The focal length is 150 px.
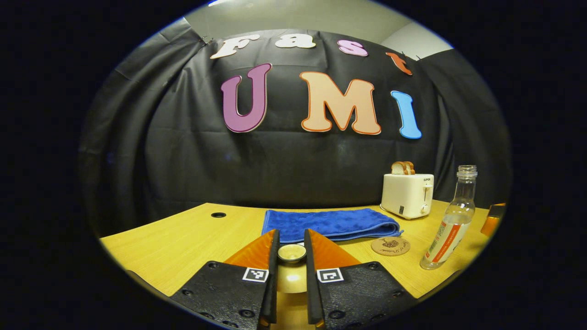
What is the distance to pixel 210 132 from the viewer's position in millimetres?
540

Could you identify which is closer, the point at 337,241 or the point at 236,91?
the point at 337,241

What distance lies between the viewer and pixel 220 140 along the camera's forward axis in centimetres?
54.7

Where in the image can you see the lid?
(291,252)

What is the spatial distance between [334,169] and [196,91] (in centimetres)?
76.3

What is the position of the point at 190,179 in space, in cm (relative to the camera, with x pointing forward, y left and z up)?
(52.4, 44.1, -5.5)

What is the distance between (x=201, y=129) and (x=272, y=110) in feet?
1.073

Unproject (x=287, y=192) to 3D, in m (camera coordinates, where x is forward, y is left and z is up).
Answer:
(0.561, 0.018, -0.108)

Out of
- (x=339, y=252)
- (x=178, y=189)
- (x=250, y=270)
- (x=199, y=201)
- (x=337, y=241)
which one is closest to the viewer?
(x=250, y=270)

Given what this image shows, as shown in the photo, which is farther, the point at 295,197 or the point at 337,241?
the point at 295,197

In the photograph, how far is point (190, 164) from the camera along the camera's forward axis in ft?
1.711

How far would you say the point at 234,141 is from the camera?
54.9 centimetres

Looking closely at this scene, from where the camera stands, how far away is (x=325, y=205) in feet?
1.848

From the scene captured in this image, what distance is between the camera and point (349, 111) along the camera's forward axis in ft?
1.661

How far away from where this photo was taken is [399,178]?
39.5 cm

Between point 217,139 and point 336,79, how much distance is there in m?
0.589

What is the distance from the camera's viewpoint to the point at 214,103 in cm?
53.6

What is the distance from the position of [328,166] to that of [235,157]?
0.367 metres
